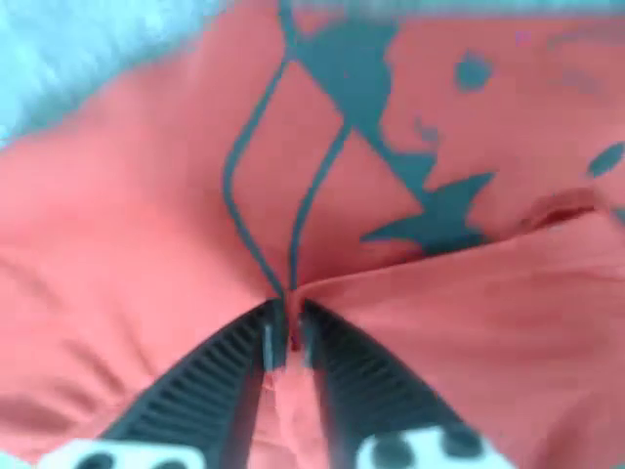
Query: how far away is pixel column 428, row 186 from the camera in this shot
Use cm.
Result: 13.2 cm
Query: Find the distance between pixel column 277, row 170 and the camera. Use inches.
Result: 5.2 in
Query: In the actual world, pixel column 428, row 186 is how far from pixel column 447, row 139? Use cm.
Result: 1.4 cm
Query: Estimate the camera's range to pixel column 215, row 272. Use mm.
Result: 138 mm
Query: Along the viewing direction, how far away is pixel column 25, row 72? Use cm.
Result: 14.1 cm
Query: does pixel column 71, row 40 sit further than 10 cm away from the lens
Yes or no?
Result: Yes
